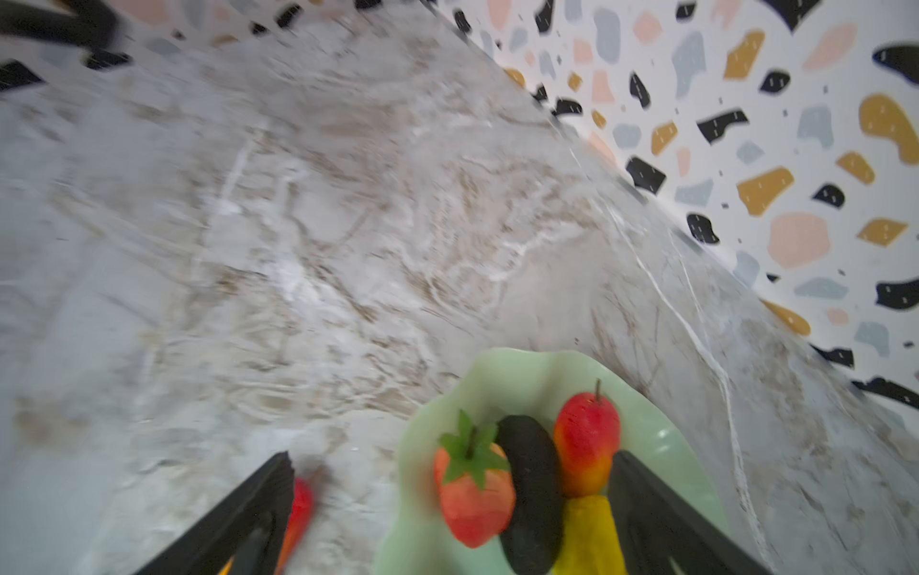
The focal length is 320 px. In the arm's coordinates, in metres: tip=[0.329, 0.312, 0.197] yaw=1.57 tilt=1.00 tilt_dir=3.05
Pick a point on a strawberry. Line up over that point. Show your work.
Strawberry: at (474, 480)
Going straight down, the gripper lands at: (421, 477)
Gap right in the picture: about 0.029 m
Gap up in the picture: about -0.002 m
Picture right, in the arm's axes = (cos(yaw), sin(yaw)) = (cos(1.57), sin(1.57)) = (0.001, 1.000)
Picture up, in the arm's axes = (-sin(yaw), cos(yaw)) = (-1.000, 0.001)
Move = gap right * picture right + gap up * picture up = 0.029 * (0.001, 1.000) + (-0.002) * (-1.000, 0.001) = (0.002, 0.029) m
New position = tip + move = (0.329, 0.312) + (0.002, 0.029) = (0.331, 0.341) m
Length of the move = sqrt(0.002^2 + 0.029^2) = 0.029 m
Lined up before moving (within 0.02 m)? 0.029 >= 0.02, so no
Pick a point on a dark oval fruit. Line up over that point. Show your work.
Dark oval fruit: at (531, 537)
Going straight down, the gripper lands at: (421, 477)
Gap right in the picture: about 0.071 m
Gap up in the picture: about -0.032 m
Picture right, in the arm's axes = (cos(yaw), sin(yaw)) = (cos(1.57), sin(1.57)) = (0.001, 1.000)
Picture up, in the arm's axes = (-sin(yaw), cos(yaw)) = (-1.000, 0.001)
Move = gap right * picture right + gap up * picture up = 0.071 * (0.001, 1.000) + (-0.032) * (-1.000, 0.001) = (0.032, 0.071) m
New position = tip + move = (0.329, 0.312) + (0.032, 0.071) = (0.361, 0.383) m
Length of the move = sqrt(0.032^2 + 0.071^2) = 0.078 m
Lined up before moving (within 0.02 m)? 0.078 >= 0.02, so no
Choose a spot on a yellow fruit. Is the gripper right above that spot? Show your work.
Yellow fruit: at (591, 554)
Going straight down, the gripper lands at: (421, 477)
Gap right in the picture: about 0.102 m
Gap up in the picture: about -0.039 m
Picture right, in the arm's axes = (cos(yaw), sin(yaw)) = (cos(1.57), sin(1.57)) = (0.001, 1.000)
Picture up, in the arm's axes = (-sin(yaw), cos(yaw)) = (-1.000, 0.001)
Move = gap right * picture right + gap up * picture up = 0.102 * (0.001, 1.000) + (-0.039) * (-1.000, 0.001) = (0.039, 0.102) m
New position = tip + move = (0.329, 0.312) + (0.039, 0.102) = (0.368, 0.414) m
Length of the move = sqrt(0.039^2 + 0.102^2) = 0.109 m
Lined up (within 0.02 m)? 0.109 >= 0.02, so no
